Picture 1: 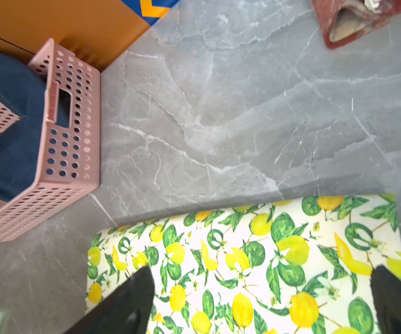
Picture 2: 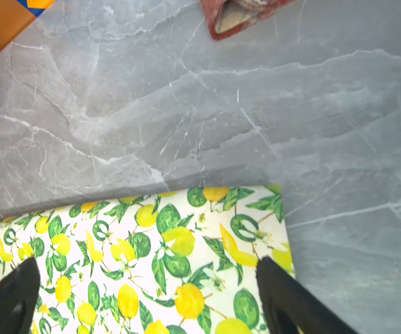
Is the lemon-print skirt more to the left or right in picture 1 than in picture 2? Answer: right
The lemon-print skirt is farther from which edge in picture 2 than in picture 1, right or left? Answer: right
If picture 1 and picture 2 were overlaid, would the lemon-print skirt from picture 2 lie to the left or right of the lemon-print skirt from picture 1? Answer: left
